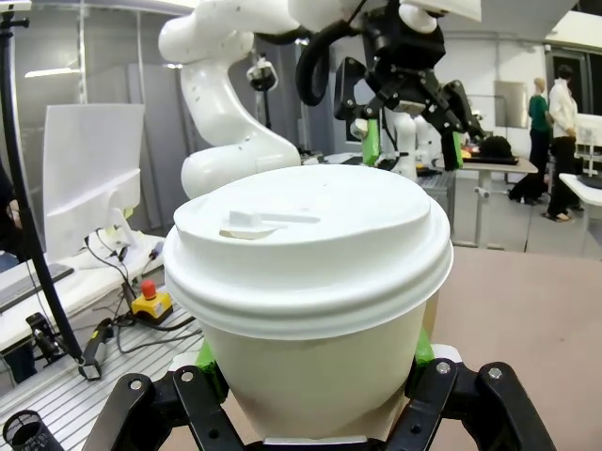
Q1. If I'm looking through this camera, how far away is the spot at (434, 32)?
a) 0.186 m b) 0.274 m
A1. b)

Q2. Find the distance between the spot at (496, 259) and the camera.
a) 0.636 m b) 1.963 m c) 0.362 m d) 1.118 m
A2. a)

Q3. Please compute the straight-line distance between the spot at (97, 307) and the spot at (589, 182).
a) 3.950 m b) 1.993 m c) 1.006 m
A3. b)

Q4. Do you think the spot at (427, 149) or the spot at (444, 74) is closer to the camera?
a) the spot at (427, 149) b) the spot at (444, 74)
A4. a)

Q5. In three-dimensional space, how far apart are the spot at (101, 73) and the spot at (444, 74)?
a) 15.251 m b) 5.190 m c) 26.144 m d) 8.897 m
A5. b)

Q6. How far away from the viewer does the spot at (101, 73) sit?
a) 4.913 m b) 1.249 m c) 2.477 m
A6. c)

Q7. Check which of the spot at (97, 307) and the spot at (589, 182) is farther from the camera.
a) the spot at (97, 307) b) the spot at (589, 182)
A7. b)

